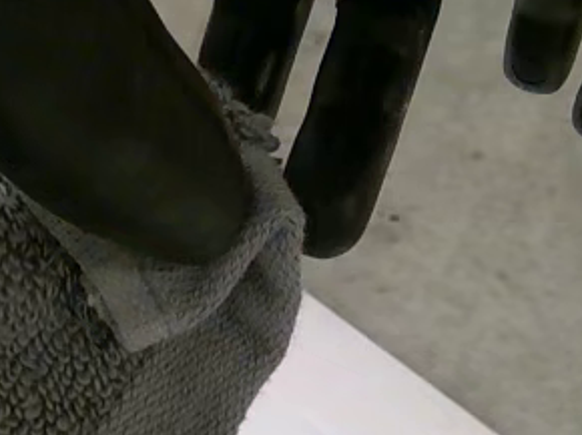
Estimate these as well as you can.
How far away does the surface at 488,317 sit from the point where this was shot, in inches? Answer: 19.9 inches
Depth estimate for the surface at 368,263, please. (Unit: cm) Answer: 54.2 centimeters
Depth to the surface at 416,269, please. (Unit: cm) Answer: 52.7 centimeters
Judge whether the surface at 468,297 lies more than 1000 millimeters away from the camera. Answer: no
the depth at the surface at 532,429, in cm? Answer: 48.9 centimeters
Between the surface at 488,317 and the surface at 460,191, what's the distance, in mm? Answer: 83 millimeters
